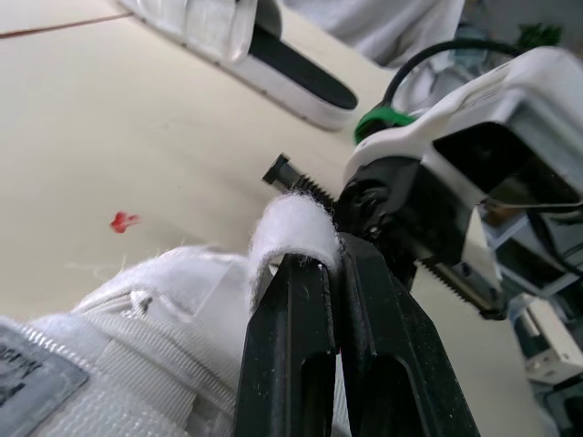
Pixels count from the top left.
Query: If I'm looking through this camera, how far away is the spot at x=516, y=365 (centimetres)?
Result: 24.5 centimetres
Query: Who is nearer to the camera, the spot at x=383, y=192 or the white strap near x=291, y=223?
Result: The white strap near x=291, y=223
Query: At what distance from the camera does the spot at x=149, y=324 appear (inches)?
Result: 3.7 inches
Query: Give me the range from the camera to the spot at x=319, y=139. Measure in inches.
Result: 12.7 inches
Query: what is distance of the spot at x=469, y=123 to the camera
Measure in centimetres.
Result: 11.4 centimetres
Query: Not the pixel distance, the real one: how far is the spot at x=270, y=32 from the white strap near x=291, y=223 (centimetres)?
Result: 34.6 centimetres
